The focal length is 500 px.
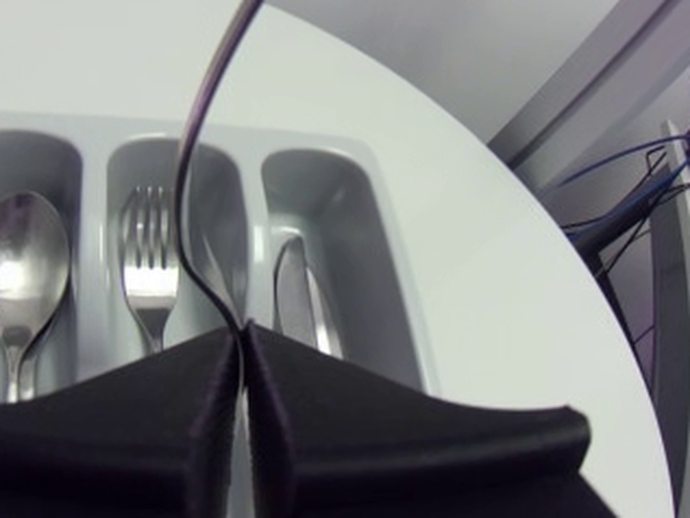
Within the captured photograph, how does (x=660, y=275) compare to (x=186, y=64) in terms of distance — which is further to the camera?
(x=660, y=275)

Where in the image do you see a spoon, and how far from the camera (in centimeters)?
[18, 264], 16.9 centimeters

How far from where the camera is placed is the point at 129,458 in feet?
0.13

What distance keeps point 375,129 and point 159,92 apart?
15.3 cm

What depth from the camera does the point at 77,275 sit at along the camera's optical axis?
0.520ft

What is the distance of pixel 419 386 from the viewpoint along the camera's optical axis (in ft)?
0.67

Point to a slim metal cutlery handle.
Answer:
(201, 105)

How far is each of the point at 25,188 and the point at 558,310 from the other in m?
0.35

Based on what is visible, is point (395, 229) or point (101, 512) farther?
point (395, 229)

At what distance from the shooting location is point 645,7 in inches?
11.18

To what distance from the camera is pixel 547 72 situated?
0.69 metres

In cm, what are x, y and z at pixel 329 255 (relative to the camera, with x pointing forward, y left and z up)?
(25.5, 0.8, 0.2)

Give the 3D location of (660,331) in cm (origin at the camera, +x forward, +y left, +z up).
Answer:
(59.2, -45.1, -11.2)

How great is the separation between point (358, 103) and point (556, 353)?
233mm

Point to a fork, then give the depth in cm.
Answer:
(149,253), 20.1 cm

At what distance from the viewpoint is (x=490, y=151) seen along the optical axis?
0.43 metres

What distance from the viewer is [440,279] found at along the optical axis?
1.010ft

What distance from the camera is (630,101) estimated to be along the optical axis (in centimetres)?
32.8

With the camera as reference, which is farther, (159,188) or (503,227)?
(503,227)

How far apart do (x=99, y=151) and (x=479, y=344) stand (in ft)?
0.79
